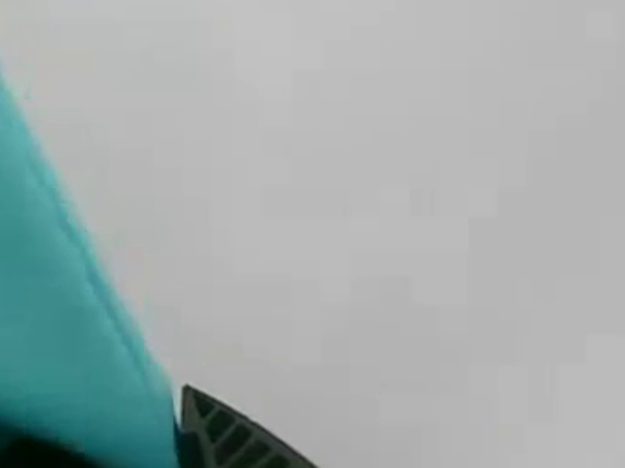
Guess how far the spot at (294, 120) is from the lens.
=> 0.505 metres
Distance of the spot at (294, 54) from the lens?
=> 0.502 metres
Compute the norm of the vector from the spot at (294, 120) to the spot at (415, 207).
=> 0.089 metres
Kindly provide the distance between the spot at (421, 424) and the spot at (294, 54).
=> 0.234 metres
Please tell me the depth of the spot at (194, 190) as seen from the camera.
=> 0.516 metres
